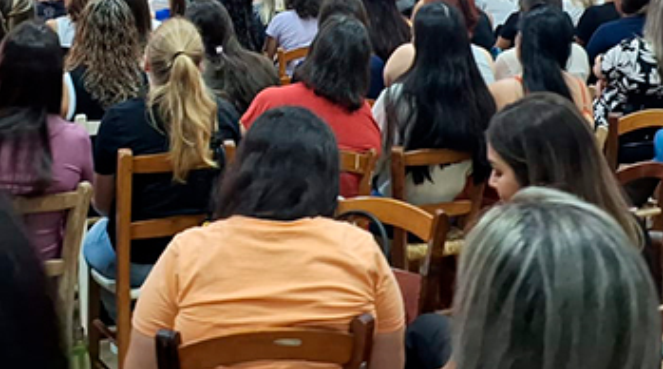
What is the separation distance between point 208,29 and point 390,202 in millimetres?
2039

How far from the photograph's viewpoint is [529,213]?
4.28ft

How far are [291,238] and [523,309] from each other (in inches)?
38.6

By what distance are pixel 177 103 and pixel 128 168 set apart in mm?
315

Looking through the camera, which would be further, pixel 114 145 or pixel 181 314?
pixel 114 145

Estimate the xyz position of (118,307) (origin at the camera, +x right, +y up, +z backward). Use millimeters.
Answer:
(-581, -333, -3187)

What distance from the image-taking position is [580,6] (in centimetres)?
699

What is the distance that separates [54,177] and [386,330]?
1364mm

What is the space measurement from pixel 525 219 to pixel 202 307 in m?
0.96

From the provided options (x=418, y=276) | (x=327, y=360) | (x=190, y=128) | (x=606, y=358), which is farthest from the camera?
(x=190, y=128)

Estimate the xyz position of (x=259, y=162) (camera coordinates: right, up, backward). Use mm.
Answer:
(-140, 43, -2255)

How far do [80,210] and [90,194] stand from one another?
8cm

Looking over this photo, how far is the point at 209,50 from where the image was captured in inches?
182

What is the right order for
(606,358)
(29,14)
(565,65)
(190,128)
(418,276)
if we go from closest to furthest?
(606,358)
(418,276)
(190,128)
(565,65)
(29,14)

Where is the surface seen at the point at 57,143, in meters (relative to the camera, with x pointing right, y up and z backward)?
(-0.77, 0.12, -3.28)

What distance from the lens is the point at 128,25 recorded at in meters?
4.39

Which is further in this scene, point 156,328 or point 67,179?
point 67,179

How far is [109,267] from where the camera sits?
3494mm

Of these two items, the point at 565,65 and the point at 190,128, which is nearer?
the point at 190,128

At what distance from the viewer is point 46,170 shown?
3.22 m

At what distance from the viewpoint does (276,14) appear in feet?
23.5

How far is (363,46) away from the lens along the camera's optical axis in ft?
11.8

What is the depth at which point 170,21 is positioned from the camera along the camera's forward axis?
3.84m
